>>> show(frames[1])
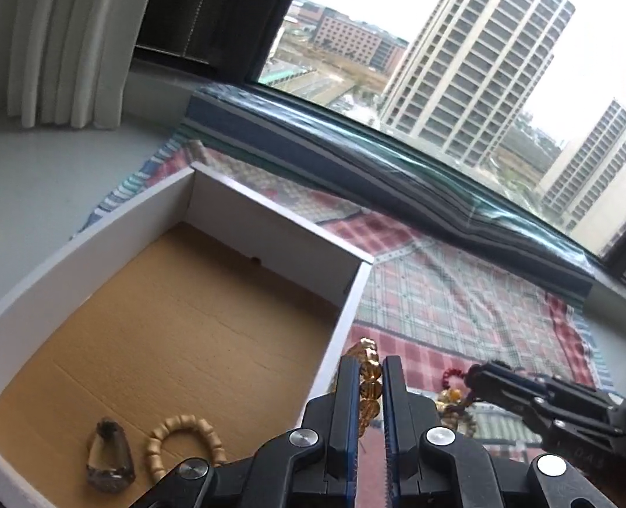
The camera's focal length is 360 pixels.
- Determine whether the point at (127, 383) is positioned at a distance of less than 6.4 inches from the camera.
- No
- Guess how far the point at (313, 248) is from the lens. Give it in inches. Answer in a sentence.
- The camera is separated from the point at (313, 248) by 20.2 inches.
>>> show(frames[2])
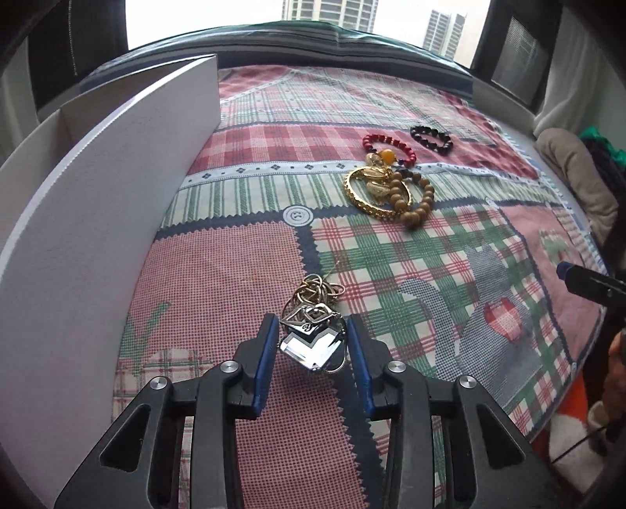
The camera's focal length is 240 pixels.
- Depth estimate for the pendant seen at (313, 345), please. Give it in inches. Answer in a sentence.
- The camera is separated from the pendant seen at (313, 345) by 4.2 inches.
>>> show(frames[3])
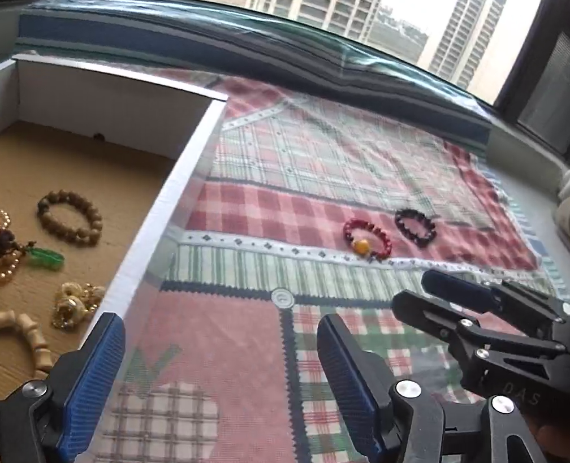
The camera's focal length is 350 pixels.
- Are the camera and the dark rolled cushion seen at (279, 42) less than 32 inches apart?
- Yes
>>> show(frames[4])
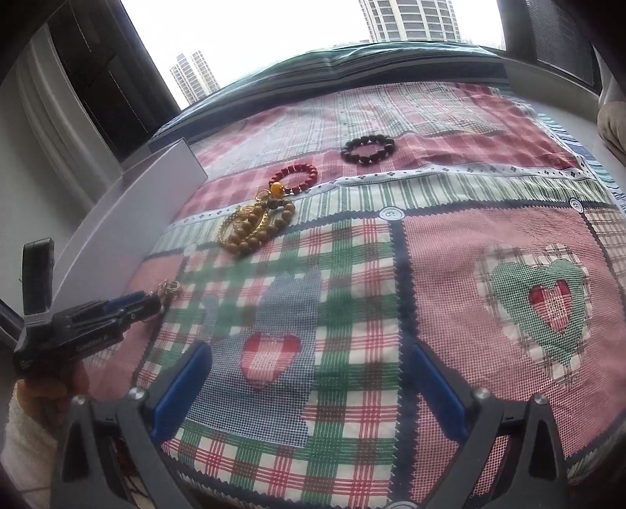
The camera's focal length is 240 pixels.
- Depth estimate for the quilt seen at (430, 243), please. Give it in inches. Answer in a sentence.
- In this image, the depth of the quilt seen at (430, 243) is roughly 6.8 inches.
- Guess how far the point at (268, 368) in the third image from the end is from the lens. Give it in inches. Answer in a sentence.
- The point at (268, 368) in the third image from the end appears at a camera distance of 3.2 inches.
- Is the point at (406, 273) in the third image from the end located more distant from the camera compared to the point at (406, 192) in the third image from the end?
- No
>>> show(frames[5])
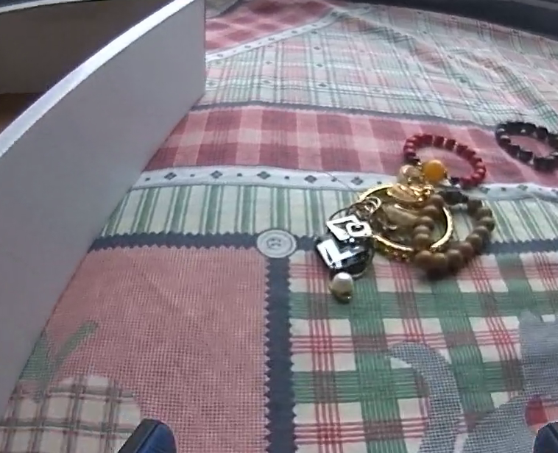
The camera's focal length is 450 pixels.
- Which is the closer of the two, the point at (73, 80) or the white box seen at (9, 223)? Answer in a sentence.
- For the point at (73, 80) versus the white box seen at (9, 223), closer to the camera is the white box seen at (9, 223).
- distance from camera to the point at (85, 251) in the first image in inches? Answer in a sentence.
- Seen from the camera, the point at (85, 251) in the first image lies at a depth of 13.7 inches.
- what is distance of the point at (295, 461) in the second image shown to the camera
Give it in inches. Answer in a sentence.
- The point at (295, 461) in the second image shown sits 3.6 inches from the camera.
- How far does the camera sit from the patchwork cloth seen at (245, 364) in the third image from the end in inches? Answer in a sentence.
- The patchwork cloth seen at (245, 364) in the third image from the end has a depth from the camera of 10.8 inches.
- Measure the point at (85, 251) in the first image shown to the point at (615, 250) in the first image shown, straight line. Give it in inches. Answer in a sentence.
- The real-world distance between the point at (85, 251) in the first image shown and the point at (615, 250) in the first image shown is approximately 55.8 inches.
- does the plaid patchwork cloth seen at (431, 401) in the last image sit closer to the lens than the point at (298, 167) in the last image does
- Yes
